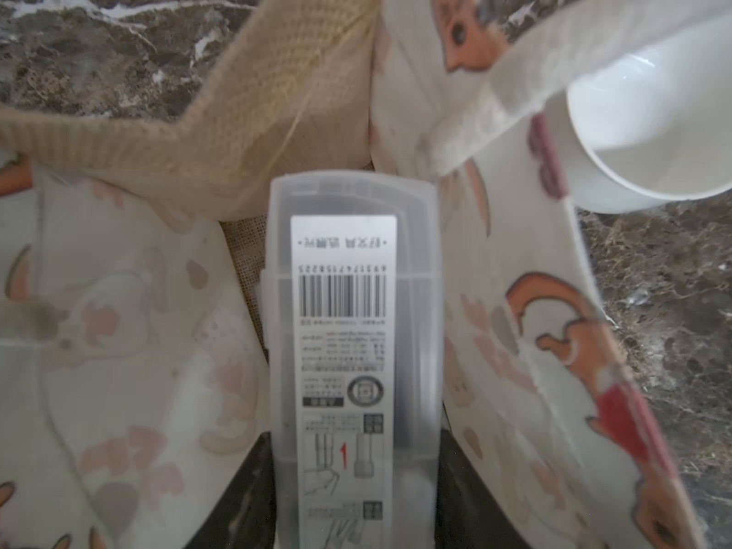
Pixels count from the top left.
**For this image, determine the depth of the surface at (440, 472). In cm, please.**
The camera sees the surface at (440, 472) at a depth of 7.3 centimetres.

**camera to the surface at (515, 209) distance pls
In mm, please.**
The surface at (515, 209) has a depth from the camera of 71 millimetres.

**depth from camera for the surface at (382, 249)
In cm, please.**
The distance between the lens and the surface at (382, 249) is 6.5 centimetres.

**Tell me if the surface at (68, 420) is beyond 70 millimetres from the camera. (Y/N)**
Y

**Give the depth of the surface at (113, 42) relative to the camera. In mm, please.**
Along the camera's viewing axis, the surface at (113, 42) is 209 millimetres out.

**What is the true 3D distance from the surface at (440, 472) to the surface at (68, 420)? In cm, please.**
Going straight from the surface at (440, 472) to the surface at (68, 420) covers 11.1 centimetres.

